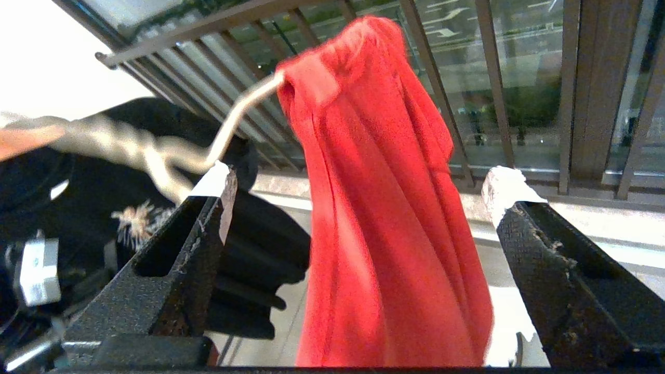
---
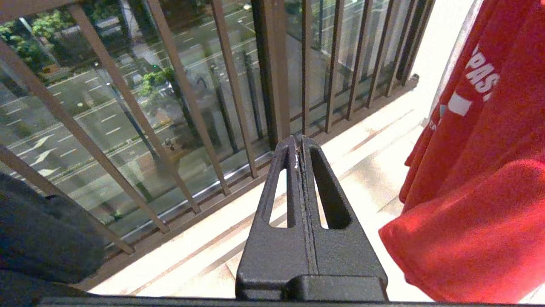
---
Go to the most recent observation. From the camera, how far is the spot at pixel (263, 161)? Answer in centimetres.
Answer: 111.5 cm
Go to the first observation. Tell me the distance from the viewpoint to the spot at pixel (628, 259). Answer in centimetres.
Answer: 95.8 cm
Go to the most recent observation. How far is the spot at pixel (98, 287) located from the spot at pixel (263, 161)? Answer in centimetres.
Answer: 71.4 cm
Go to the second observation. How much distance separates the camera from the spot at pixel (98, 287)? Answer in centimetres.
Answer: 91.5 cm
